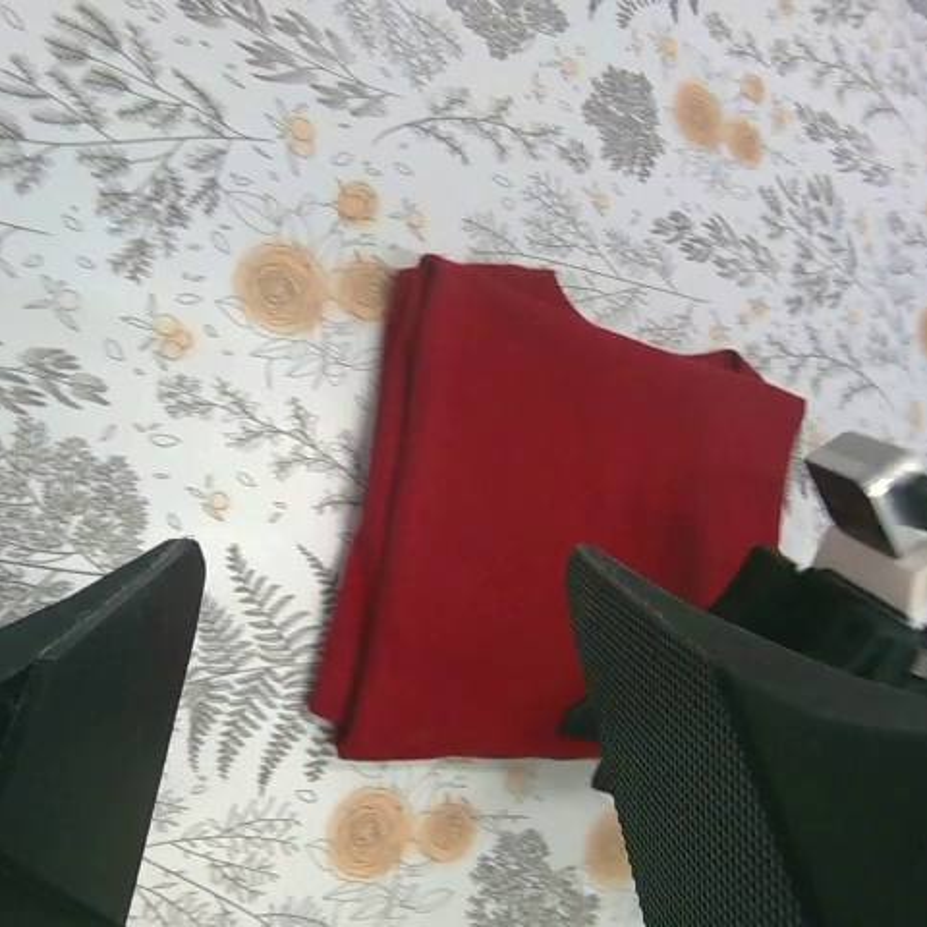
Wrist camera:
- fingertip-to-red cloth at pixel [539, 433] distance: 216 mm
